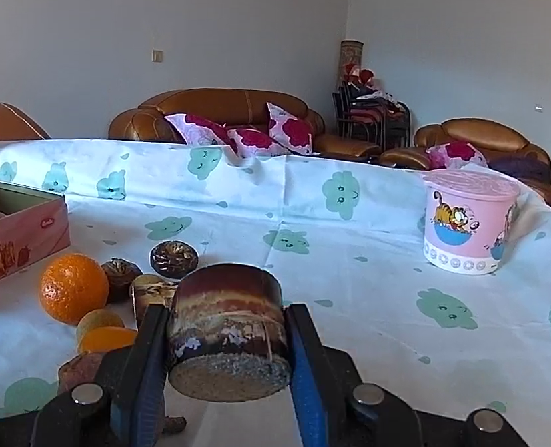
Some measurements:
**In the actual world, point (489, 110) is how far from point (343, 291)?**
4.05 meters

**I need to know: is point (359, 168) nearer the camera than point (489, 110) is?**
yes

**Could you estimate how far point (488, 62) is from the camera?**
3.49 meters

**Give the depth of point (75, 7) relative to the camera.**
2.14 meters

**Point (343, 291) and point (95, 36): which one is nearer to the camera?**
point (343, 291)

